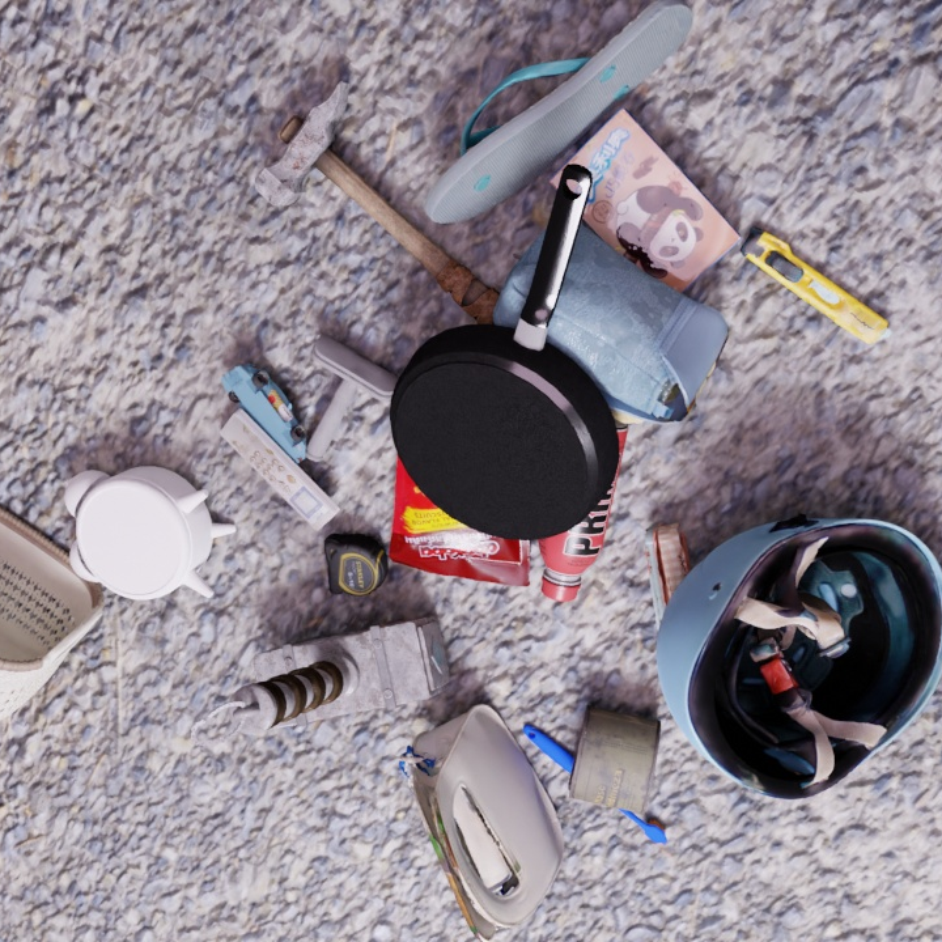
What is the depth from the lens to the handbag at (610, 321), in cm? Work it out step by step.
Opposite edges: (516, 262), (703, 385)
Real span parallel to the image plane ~ 18.8 cm
Span in the image = sqrt((703 - 516)**2 + (385 - 262)**2) = 224 px
Focal length ~ 1200 px
Depth = focal length * real span / span in the image = 1200 * 18.8 / 224 = 100.7 cm
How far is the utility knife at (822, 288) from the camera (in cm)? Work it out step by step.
Opposite edges: (748, 237), (883, 337)
Real span parallel to the image plane ~ 14.5 cm
Span in the image = sqrt((883 - 748)**2 + (337 - 237)**2) = 168 px
Depth = focal length * real span / span in the image = 1200 * 14.5 / 168 = 103.6 cm
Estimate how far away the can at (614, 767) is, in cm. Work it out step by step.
Opposite edges: (625, 712), (606, 807)
Real span parallel to the image plane ~ 9.2 cm
Span in the image = sqrt((625 - 606)**2 + (807 - 712)**2) = 97 px
Depth = focal length * real span / span in the image = 1200 * 9.2 / 97 = 113.8 cm
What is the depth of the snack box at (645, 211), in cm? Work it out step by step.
Opposite edges: (586, 140), (705, 270)
Real span parallel to the image plane ~ 15.1 cm
Span in the image = sqrt((705 - 586)**2 + (270 - 140)**2) = 176 px
Depth = focal length * real span / span in the image = 1200 * 15.1 / 176 = 103.0 cm
